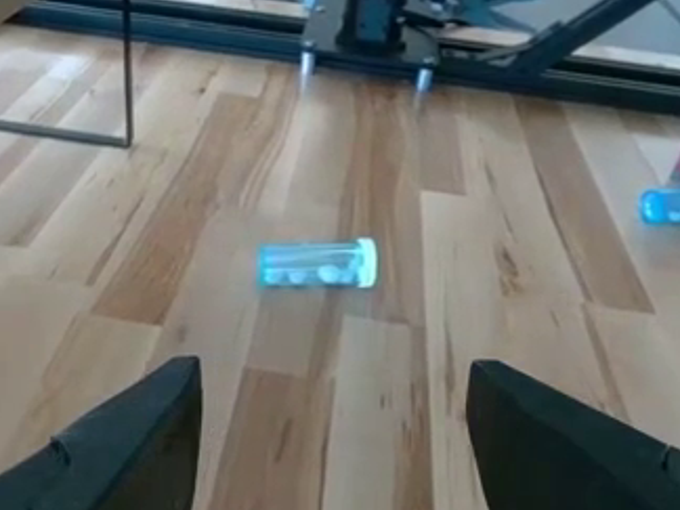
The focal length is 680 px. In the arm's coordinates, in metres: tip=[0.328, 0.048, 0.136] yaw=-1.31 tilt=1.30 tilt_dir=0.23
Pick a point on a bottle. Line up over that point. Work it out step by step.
Bottle: pixel (670, 204)
Going straight down, the gripper lands: below the image
Gap right in the image ≈ 0.260 m
Gap up in the image ≈ 0.320 m
Image right, in the arm's axes = (cos(yaw), sin(yaw)) = (cos(-1.31), sin(-1.31)) = (0.258, -0.966)
Image up, in the arm's axes = (-sin(yaw), cos(yaw)) = (0.966, 0.258)
Move = gap right · image right + gap up · image up = 0.260 · (0.258, -0.966) + 0.320 · (0.966, 0.258) = (0.376, -0.169) m
New position = tip + move = (0.328, 0.048) + (0.376, -0.169) = (0.704, -0.121) m
Length of the move = √(0.376² + (-0.169)²) = 0.412 m
Already lined up (within 0.02 m)? 0.412 ≥ 0.02, so no
